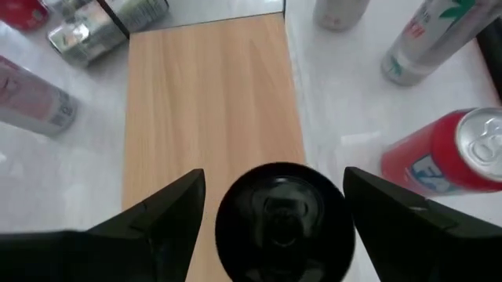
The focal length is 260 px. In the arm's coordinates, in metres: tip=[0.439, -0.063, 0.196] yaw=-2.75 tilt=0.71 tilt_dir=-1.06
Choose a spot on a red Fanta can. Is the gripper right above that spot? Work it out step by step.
Red Fanta can: pixel (443, 161)
Spot straight below the gripper: (276, 183)
Gap right in the image ≈ 0.125 m
Gap up in the image ≈ 0.030 m
Image right, in the arm's axes = (cos(yaw), sin(yaw)) = (cos(-2.75), sin(-2.75)) = (-0.924, -0.382)
Image up, in the arm's axes = (-sin(yaw), cos(yaw)) = (0.382, -0.924)
Move = gap right * image right + gap up * image up = 0.125 * (-0.924, -0.382) + 0.030 * (0.382, -0.924) = (-0.104, -0.075) m
Target = tip + move = (0.439, -0.063) + (-0.104, -0.075) = (0.335, -0.138) m
Distance to move = sqrt((-0.104)^2 + (-0.075)^2) = 0.128 m
Lined up (within 0.02 m)? 0.128 >= 0.02, so no
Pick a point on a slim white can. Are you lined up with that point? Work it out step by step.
Slim white can: pixel (337, 12)
Spot straight below the gripper: (276, 183)
Gap right in the image ≈ 0.082 m
Gap up in the image ≈ 0.241 m
Image right, in the arm's axes = (cos(yaw), sin(yaw)) = (cos(-2.75), sin(-2.75)) = (-0.924, -0.382)
Image up, in the arm's axes = (-sin(yaw), cos(yaw)) = (0.382, -0.924)
Move = gap right * image right + gap up * image up = 0.082 * (-0.924, -0.382) + 0.241 * (0.382, -0.924) = (0.016, -0.254) m
Target = tip + move = (0.439, -0.063) + (0.016, -0.254) = (0.455, -0.317) m
Distance to move = sqrt(0.016^2 + (-0.254)^2) = 0.255 m
Lined up (within 0.02 m)? 0.255 >= 0.02, so no
